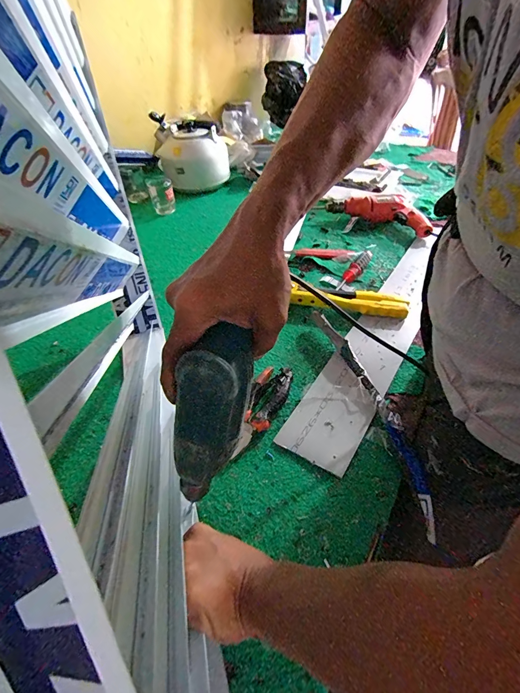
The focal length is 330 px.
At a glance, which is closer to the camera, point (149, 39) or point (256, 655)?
point (256, 655)

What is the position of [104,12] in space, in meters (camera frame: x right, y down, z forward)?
(-0.485, -1.042, 1.039)

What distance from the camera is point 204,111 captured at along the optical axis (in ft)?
4.729

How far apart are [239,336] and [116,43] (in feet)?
4.569

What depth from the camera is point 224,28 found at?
4.610 ft

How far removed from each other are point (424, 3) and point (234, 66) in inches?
65.02

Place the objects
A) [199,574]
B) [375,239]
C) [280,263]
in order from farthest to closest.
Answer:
1. [375,239]
2. [199,574]
3. [280,263]

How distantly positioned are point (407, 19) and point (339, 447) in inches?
17.19

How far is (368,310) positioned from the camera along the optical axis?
0.611 m

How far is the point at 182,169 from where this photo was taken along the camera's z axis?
1.016 metres

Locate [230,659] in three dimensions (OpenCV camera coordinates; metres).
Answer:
(-0.028, 0.292, 0.311)

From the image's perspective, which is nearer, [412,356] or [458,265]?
[458,265]

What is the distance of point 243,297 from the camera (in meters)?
0.241

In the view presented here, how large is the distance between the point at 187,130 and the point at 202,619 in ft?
3.975

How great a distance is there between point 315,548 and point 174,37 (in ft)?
5.555

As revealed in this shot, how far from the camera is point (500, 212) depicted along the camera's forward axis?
0.645ft

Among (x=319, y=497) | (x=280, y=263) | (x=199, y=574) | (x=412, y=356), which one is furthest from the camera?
(x=412, y=356)

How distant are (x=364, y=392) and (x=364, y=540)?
0.193m

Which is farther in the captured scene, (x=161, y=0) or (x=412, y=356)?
(x=161, y=0)

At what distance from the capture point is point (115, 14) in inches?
42.18

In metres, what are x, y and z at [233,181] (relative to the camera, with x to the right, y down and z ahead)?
(-0.090, -0.558, 1.123)

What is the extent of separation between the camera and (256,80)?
1.669 meters

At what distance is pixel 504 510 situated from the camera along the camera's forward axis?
0.352m
